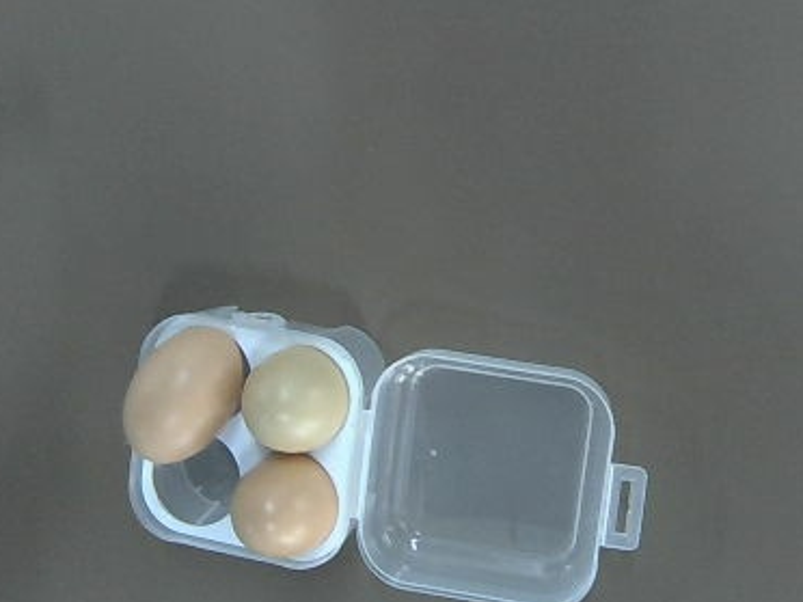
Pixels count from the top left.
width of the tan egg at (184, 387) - 0.057m.
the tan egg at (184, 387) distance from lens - 0.410m.
